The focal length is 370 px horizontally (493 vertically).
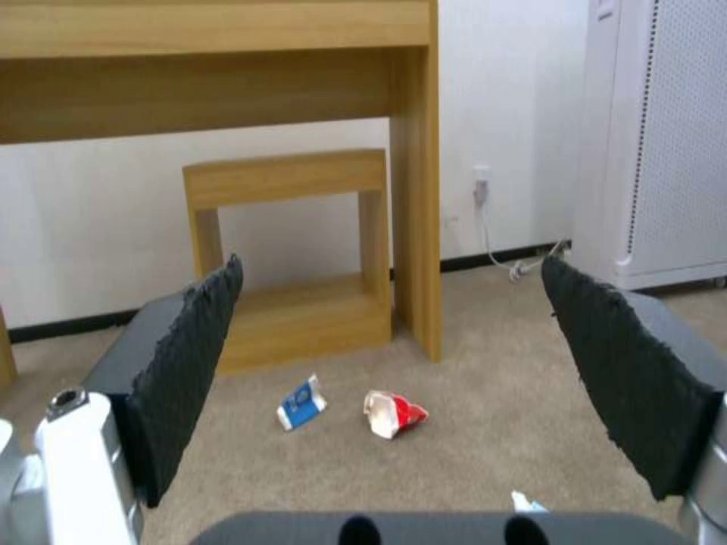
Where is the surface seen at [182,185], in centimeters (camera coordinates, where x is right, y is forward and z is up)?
(-73.0, 144.4, 26.1)

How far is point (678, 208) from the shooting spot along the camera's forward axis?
127.7 cm

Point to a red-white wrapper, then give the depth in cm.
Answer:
(391, 412), 83.7 cm

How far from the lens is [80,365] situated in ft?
3.985

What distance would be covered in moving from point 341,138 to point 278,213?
1.192ft

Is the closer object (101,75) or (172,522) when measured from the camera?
(172,522)

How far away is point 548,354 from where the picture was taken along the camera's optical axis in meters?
1.096

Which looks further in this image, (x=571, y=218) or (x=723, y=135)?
(x=571, y=218)

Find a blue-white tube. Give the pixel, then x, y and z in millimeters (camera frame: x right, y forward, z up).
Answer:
(301, 400), at (-159, 911, -242)

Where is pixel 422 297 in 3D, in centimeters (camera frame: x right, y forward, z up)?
(18.0, 112.0, -5.7)

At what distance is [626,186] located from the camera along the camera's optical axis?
125.2 cm

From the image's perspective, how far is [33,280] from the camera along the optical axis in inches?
54.10

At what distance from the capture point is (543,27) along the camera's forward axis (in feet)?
5.402

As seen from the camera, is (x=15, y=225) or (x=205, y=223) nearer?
(x=205, y=223)

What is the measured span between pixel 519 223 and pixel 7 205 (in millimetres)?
2143

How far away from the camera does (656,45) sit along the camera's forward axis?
44.93 inches

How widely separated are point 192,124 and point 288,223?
497 mm

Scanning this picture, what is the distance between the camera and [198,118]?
1156 mm

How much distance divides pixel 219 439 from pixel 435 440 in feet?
1.689
